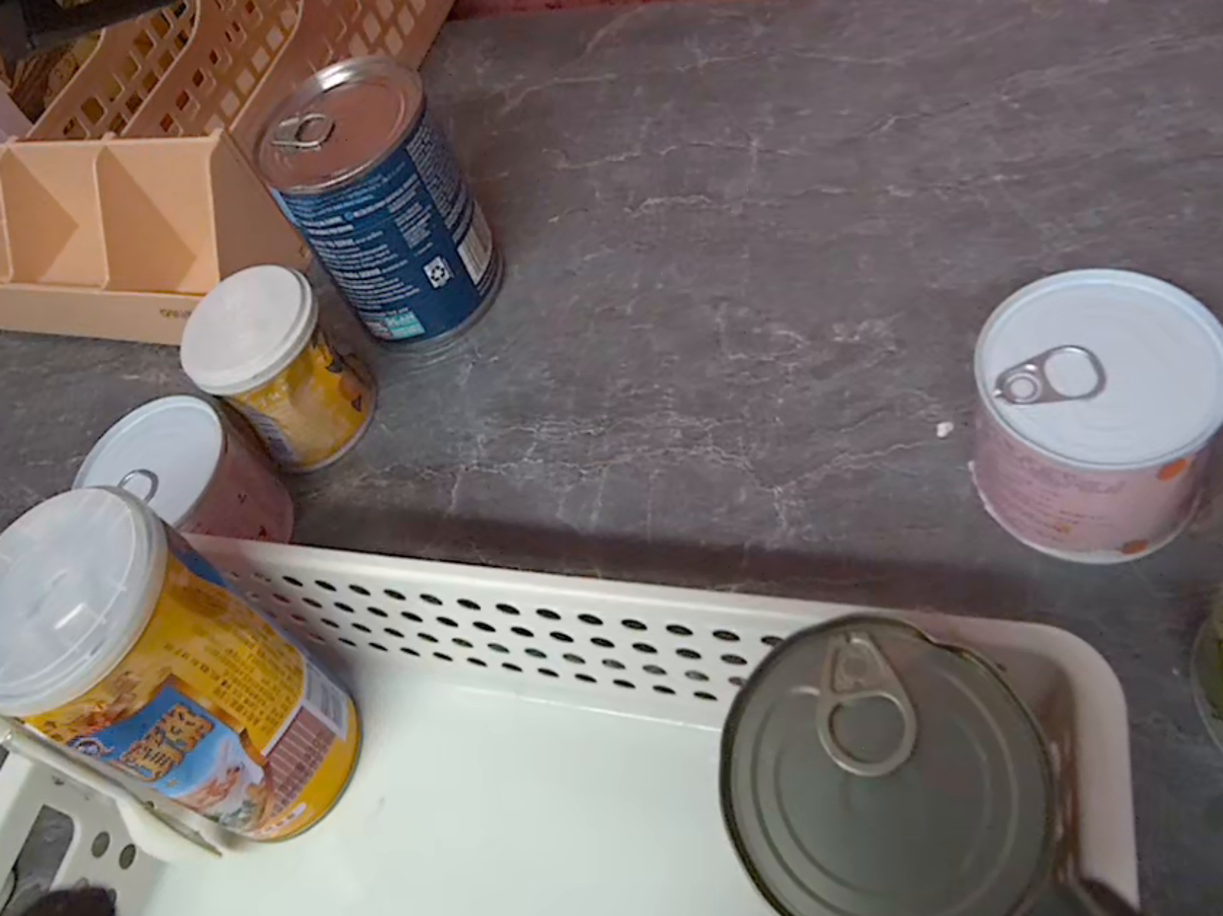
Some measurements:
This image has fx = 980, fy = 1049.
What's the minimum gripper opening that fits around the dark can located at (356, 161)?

roughly 7.7 cm

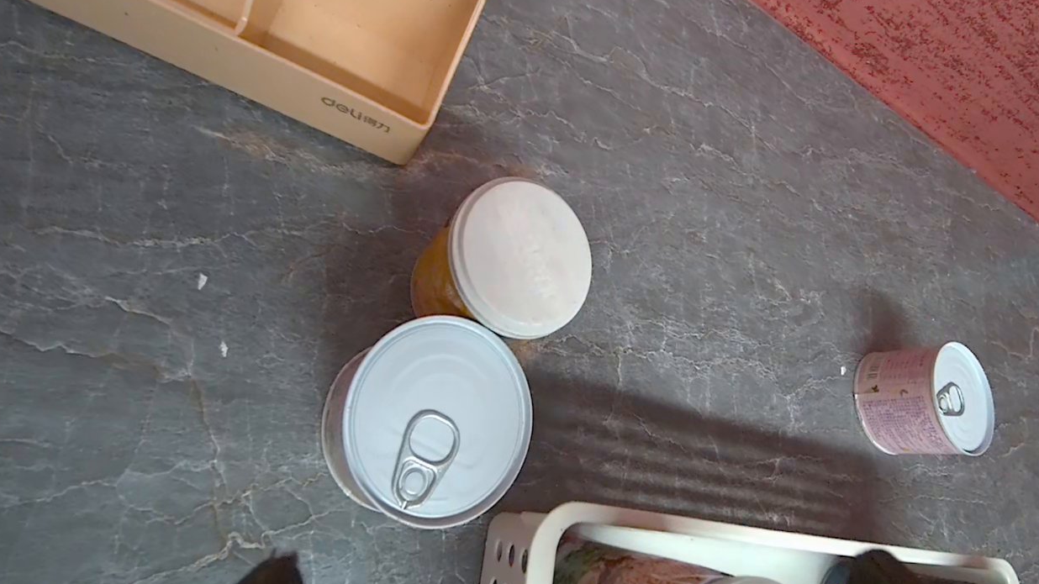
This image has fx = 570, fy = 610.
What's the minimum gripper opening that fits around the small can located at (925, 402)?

roughly 9.8 cm

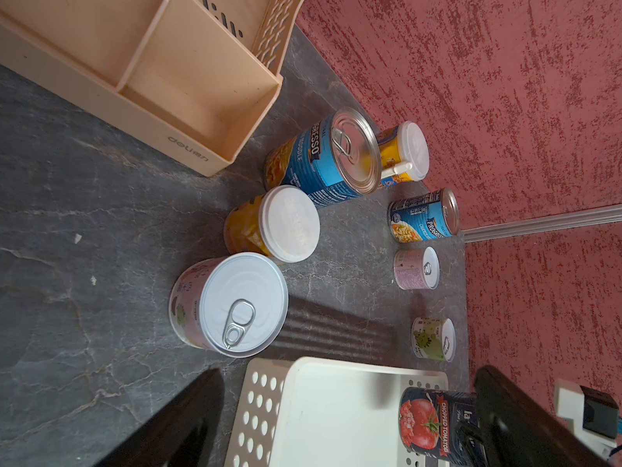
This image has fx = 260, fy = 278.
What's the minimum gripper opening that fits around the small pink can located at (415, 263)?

roughly 9.1 cm

